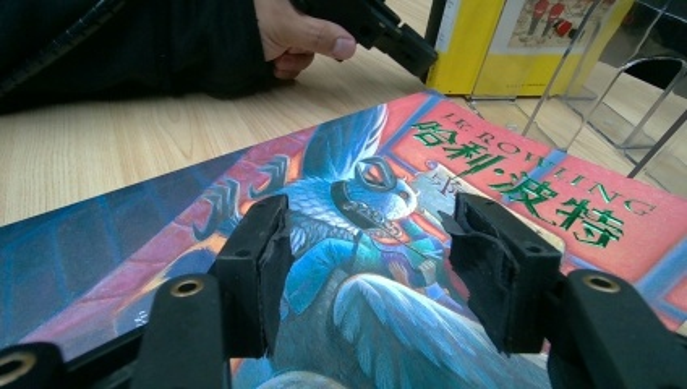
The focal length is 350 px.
Estimate how far from the lens the point at x=226, y=188 is. Answer: 6 in
From this vantage point, how far off is the point at x=57, y=75? Answer: 10 in
In this picture, how far from the camera is the point at x=153, y=175? Answer: 9 in
